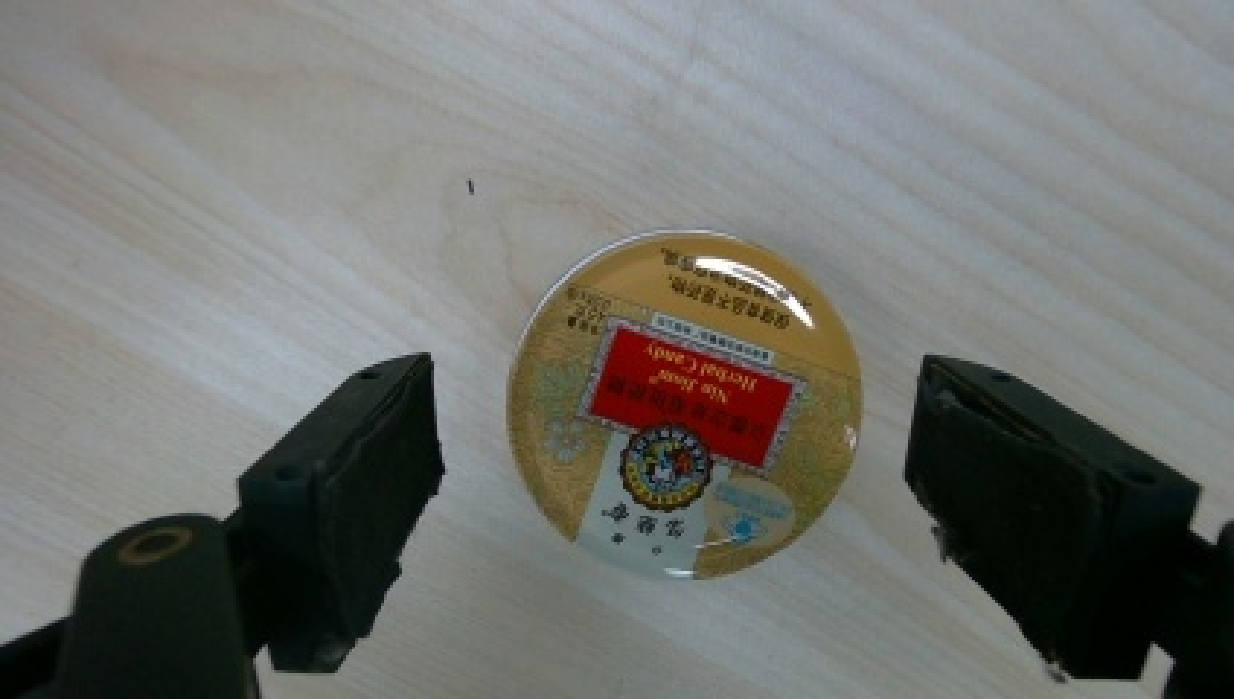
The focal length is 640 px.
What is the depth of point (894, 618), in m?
0.157
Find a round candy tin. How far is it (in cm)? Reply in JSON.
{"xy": [682, 406], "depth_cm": 12.3}
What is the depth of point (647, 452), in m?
0.124
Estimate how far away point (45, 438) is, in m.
0.144
